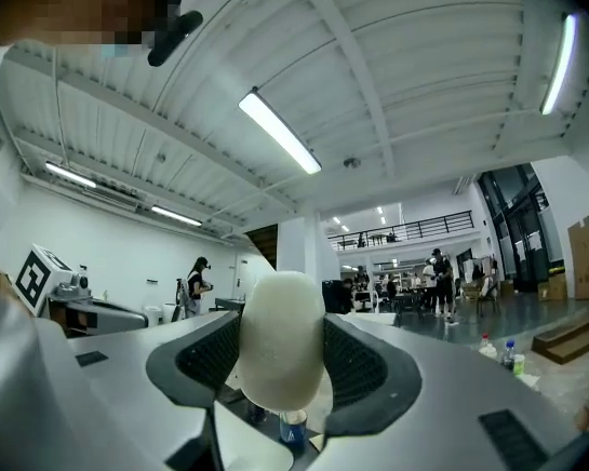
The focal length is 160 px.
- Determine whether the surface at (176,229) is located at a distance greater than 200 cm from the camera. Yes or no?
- Yes
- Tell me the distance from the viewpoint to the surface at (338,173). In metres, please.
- 2.442 m, roughly.
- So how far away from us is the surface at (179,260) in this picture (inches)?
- 158.2 in.
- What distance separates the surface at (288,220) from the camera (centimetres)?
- It's 371.9 cm away.
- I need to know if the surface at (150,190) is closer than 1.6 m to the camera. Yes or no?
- No
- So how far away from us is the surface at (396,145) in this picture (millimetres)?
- 1801 mm, roughly.
